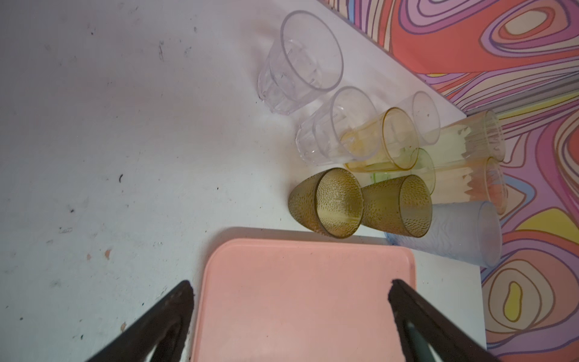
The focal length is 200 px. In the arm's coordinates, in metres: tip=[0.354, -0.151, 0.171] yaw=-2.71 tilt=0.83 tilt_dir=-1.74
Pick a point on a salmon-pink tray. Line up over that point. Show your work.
Salmon-pink tray: at (294, 299)
Going straight down, the gripper lands at: (218, 251)
Offset right in the picture ≈ 0.101 m
Offset up in the picture ≈ -0.065 m
Picture right, in the arm's axes = (cos(yaw), sin(yaw)) = (cos(-2.71), sin(-2.71)) = (-0.908, -0.418)
Picture up, in the arm's axes = (-sin(yaw), cos(yaw)) = (0.418, -0.908)
Move = offset right * picture right + offset up * picture up = 0.101 * (-0.908, -0.418) + (-0.065) * (0.418, -0.908) = (-0.119, 0.017) m
New position = tip + move = (0.354, -0.151) + (-0.119, 0.017) = (0.235, -0.134) m
Distance to move = sqrt((-0.119)^2 + 0.017^2) = 0.120 m
Already lined up (within 0.02 m)? 0.120 >= 0.02, so no
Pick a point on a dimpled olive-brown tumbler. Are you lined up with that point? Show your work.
Dimpled olive-brown tumbler: at (397, 199)
Going straight down, the gripper lands at: (218, 251)
Offset right in the picture ≈ 0.191 m
Offset up in the picture ≈ 0.054 m
Picture right, in the arm's axes = (cos(yaw), sin(yaw)) = (cos(-2.71), sin(-2.71)) = (-0.908, -0.418)
Picture up, in the arm's axes = (-sin(yaw), cos(yaw)) = (0.418, -0.908)
Move = offset right * picture right + offset up * picture up = 0.191 * (-0.908, -0.418) + 0.054 * (0.418, -0.908) = (-0.151, -0.129) m
New position = tip + move = (0.354, -0.151) + (-0.151, -0.129) = (0.203, -0.280) m
Distance to move = sqrt((-0.151)^2 + (-0.129)^2) = 0.199 m
Lined up (within 0.02 m)? 0.199 >= 0.02, so no
